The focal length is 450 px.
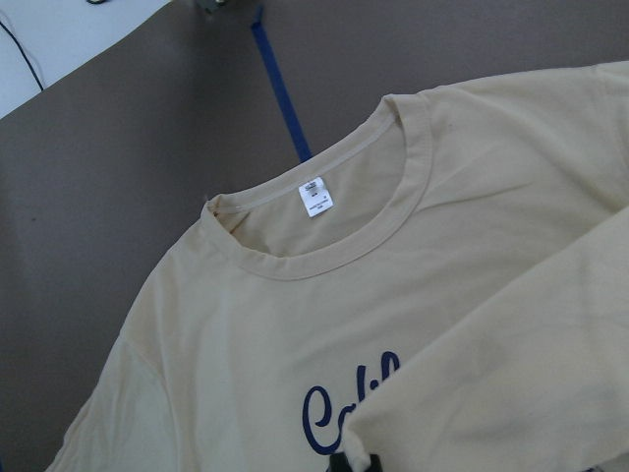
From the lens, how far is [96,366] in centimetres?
40.6

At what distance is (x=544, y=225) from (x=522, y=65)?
0.360ft

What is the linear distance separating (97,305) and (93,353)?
1.70 inches

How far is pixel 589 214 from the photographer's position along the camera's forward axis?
27.7 cm

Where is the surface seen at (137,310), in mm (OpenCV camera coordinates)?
(-152, 64, 387)

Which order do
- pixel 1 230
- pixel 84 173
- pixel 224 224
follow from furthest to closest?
pixel 1 230 > pixel 84 173 > pixel 224 224

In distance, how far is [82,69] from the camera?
431 mm

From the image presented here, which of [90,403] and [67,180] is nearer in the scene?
[90,403]

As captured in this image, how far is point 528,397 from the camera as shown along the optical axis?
219 millimetres

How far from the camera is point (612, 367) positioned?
22.7cm

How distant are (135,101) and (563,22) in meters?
0.344

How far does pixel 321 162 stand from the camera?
34.6cm

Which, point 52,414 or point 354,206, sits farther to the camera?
point 52,414

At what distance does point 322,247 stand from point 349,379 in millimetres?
97

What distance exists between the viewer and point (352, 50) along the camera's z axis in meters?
0.345

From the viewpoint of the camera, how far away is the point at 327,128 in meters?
0.348

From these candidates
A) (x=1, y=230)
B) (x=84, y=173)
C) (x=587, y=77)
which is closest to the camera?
(x=587, y=77)

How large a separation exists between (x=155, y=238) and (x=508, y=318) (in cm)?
29.1

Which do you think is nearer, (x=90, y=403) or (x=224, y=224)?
(x=224, y=224)

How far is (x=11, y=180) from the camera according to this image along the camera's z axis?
454mm

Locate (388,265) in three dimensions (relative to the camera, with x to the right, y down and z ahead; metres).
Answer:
(0.052, 0.022, 0.324)

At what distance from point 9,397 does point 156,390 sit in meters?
0.177

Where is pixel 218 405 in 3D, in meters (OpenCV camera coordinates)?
(-0.076, 0.135, 0.357)
